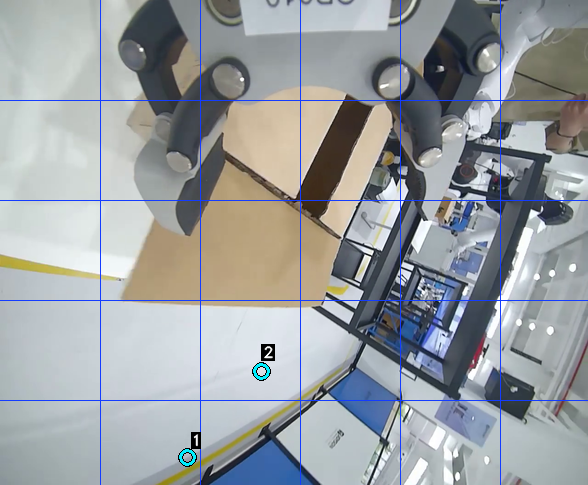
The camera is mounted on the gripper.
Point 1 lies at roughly 5.0 feet from the camera.
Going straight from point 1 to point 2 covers 2.6 feet.
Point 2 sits 6.2 feet from the camera.
